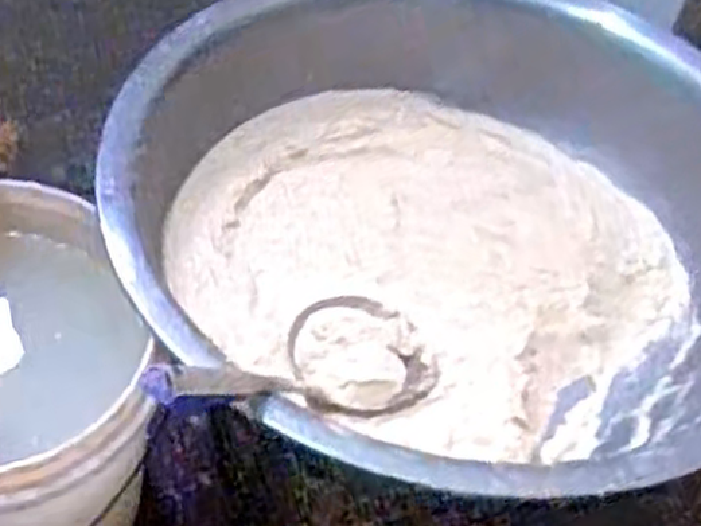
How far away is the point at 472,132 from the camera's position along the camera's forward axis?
1.035 m

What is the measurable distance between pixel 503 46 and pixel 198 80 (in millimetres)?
305

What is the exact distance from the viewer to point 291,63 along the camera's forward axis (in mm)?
977

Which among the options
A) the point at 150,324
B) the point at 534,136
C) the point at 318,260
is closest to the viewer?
the point at 150,324

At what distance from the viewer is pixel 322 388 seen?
2.640ft

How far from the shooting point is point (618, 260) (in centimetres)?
95.0

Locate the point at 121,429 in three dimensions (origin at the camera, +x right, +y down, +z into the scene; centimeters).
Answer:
(-14.6, 10.7, 66.2)

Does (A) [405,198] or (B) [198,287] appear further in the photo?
(A) [405,198]

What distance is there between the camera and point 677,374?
0.889 meters

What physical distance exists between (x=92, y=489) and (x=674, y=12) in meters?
1.008

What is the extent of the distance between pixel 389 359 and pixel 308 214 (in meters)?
0.167

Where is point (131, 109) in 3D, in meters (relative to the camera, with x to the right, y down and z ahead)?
(-0.176, -0.124, 0.832)

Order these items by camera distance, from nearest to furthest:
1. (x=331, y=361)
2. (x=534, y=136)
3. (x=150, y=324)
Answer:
1. (x=150, y=324)
2. (x=331, y=361)
3. (x=534, y=136)

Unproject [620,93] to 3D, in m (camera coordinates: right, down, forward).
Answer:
(0.254, -0.163, 1.064)

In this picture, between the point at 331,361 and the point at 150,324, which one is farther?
the point at 331,361

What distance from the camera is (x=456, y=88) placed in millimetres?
1043

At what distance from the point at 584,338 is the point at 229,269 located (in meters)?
0.300

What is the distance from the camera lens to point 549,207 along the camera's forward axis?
98.7cm

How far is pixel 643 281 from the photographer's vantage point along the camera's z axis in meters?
0.953

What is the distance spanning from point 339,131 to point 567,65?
9.30 inches

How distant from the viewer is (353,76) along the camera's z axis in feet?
3.304

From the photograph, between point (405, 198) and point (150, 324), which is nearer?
point (150, 324)

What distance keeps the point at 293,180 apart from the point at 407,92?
16.1 cm
